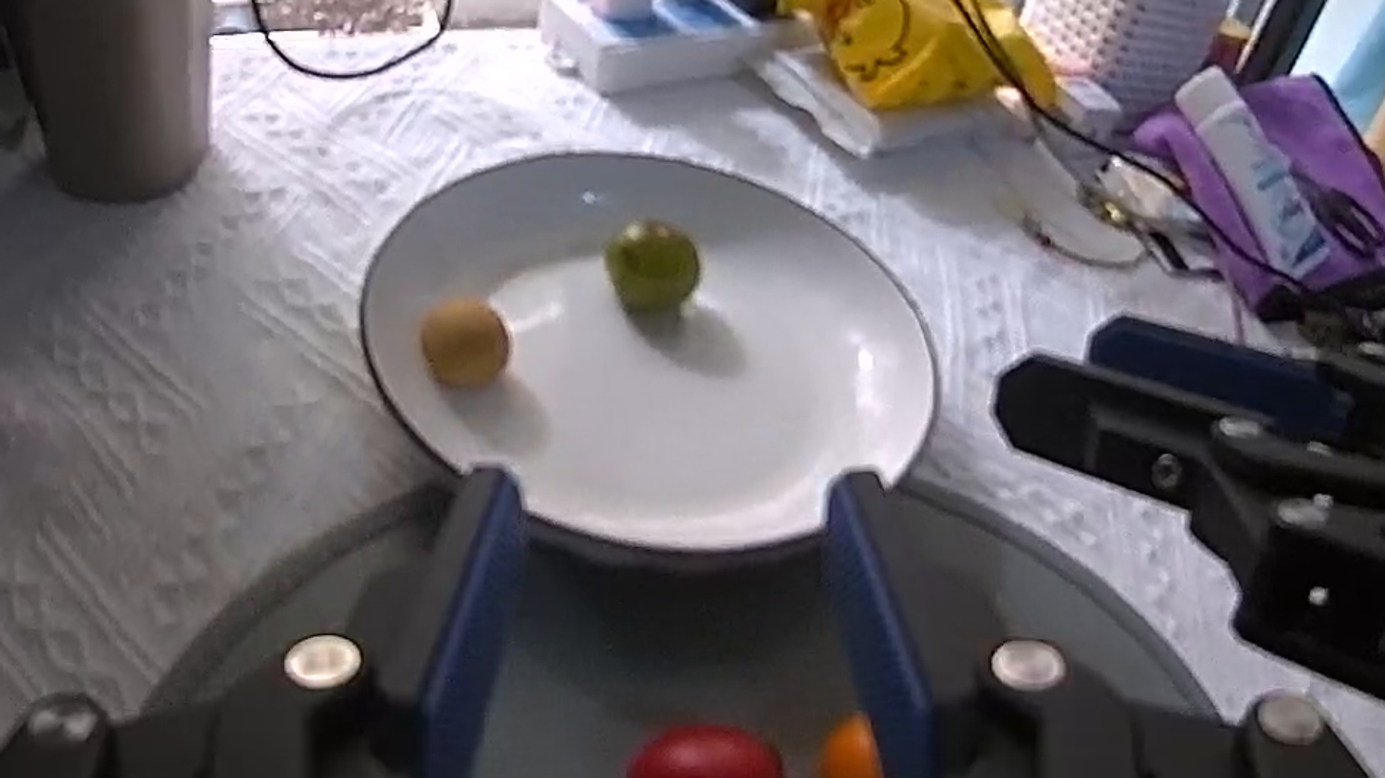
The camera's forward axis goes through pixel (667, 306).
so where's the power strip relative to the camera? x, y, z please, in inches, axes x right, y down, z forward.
(-0.1, -4.5, 16.9)
